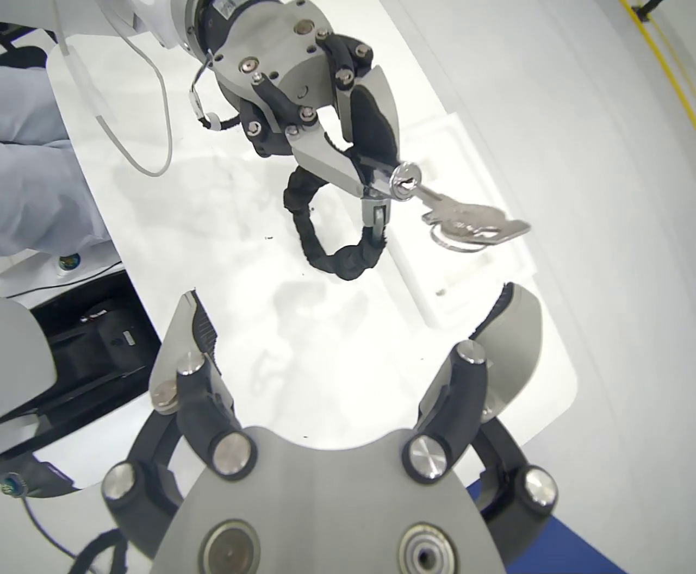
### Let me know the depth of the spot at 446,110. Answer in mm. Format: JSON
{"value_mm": 1146}

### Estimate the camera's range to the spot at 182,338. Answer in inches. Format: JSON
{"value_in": 3.7}

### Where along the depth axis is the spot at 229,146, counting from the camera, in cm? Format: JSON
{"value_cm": 41.0}

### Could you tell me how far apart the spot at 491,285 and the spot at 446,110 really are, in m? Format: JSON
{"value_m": 1.086}

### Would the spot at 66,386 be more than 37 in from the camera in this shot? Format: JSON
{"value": false}

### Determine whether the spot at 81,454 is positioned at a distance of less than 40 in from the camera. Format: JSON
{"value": true}

